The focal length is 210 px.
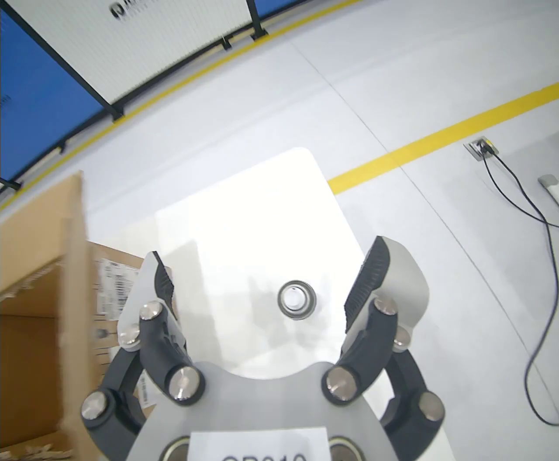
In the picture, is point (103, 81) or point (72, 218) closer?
point (72, 218)

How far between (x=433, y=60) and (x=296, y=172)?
160.1 cm

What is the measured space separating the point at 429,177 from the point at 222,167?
1.144 metres

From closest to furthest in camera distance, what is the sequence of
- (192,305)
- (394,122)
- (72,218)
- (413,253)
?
(72,218) < (192,305) < (413,253) < (394,122)

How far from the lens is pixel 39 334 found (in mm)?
394

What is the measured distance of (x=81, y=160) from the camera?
1.874 m

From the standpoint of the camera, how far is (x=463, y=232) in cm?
83.0

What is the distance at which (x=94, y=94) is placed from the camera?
1717mm

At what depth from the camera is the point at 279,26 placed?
1772 mm

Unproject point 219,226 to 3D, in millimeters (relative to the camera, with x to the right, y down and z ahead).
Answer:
(-103, -11, 407)

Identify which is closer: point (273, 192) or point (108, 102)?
point (273, 192)

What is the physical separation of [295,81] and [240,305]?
1.649 meters

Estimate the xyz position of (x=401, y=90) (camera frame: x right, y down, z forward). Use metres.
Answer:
(0.772, -0.852, 1.172)

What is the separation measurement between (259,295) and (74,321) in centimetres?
22.9

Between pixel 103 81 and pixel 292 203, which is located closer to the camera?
pixel 292 203

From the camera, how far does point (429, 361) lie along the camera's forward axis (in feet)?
2.367

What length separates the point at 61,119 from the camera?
179.5 centimetres

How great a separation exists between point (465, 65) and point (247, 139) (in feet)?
4.676

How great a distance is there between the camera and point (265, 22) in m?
1.732

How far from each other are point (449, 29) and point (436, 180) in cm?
132.5

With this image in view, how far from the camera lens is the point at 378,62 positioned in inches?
51.39

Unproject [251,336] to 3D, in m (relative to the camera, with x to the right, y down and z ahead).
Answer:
(-0.033, 0.161, 0.329)

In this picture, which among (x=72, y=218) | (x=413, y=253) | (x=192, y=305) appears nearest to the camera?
(x=72, y=218)
